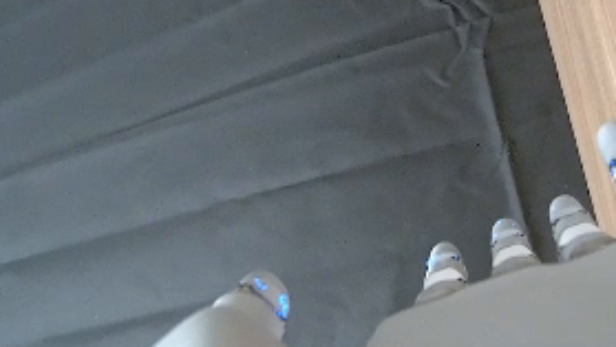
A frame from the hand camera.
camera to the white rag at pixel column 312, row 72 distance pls This photo doesn't show any white rag.
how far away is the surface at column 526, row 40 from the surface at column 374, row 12 Around 16.0 centimetres
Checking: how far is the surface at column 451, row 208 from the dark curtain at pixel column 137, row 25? Around 38.9 centimetres
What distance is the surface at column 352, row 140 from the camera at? Around 50.3 centimetres
